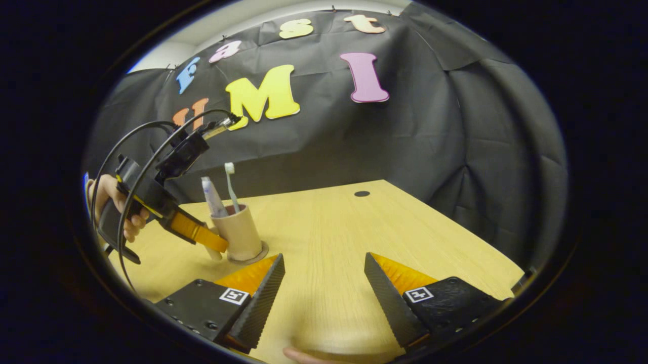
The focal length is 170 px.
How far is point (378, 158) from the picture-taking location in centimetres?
63.9

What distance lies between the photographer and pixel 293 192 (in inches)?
27.21

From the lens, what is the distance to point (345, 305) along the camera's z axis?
15.0cm

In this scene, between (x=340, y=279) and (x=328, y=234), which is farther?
(x=328, y=234)

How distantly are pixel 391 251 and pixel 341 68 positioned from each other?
746 millimetres

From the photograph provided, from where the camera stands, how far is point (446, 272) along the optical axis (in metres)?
0.153

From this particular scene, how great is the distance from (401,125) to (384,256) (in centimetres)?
57.4

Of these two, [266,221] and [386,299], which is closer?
[386,299]

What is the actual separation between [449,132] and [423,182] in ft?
0.935

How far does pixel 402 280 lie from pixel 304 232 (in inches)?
11.72

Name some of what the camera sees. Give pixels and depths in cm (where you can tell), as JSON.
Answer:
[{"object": "worktop", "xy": [354, 227], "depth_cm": 35.1}, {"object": "toothpaste", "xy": [212, 197], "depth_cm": 22.3}, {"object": "cup", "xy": [238, 232], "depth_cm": 23.9}, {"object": "round coaster", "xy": [257, 258]}]

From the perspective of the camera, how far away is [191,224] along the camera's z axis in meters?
0.173

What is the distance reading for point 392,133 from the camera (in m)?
0.591

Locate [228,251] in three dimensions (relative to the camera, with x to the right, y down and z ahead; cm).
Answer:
(-18.6, 14.1, 24.6)

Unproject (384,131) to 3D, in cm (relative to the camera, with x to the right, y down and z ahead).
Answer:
(23.8, -25.0, 59.2)

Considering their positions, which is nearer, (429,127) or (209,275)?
(209,275)

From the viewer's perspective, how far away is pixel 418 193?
62.7 centimetres

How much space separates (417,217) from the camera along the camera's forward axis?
1.103 ft
